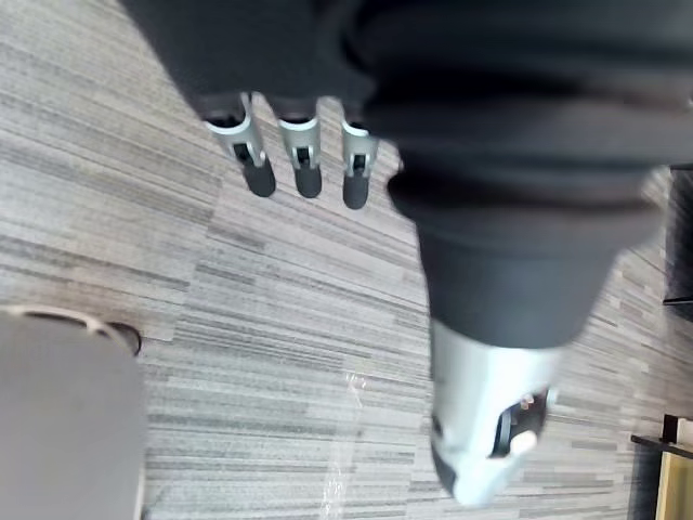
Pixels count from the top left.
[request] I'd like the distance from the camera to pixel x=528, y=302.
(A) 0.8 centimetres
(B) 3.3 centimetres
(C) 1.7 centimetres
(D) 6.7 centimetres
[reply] (D)
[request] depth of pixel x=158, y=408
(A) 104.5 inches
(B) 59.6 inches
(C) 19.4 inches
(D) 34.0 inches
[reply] (C)
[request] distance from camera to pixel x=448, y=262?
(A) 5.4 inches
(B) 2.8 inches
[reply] (B)
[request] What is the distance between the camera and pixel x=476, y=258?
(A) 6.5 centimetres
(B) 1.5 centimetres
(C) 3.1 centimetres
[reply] (A)
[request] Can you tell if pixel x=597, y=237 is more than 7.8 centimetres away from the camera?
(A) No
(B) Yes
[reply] (A)
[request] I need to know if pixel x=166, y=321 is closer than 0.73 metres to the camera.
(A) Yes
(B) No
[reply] (A)
